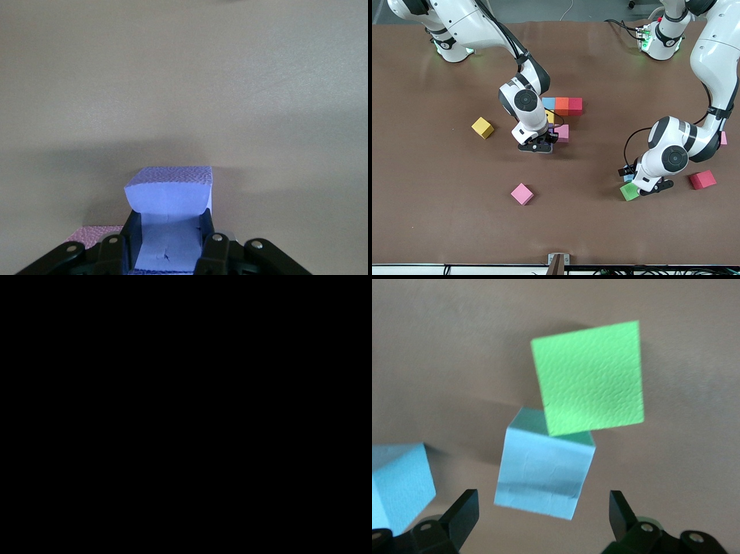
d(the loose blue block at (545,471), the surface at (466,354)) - 120 millimeters
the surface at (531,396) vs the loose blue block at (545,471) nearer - the loose blue block at (545,471)
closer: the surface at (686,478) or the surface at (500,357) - the surface at (500,357)
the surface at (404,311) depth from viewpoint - 180 millimeters
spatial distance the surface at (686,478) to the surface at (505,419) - 186 millimeters
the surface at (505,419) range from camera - 205 millimeters
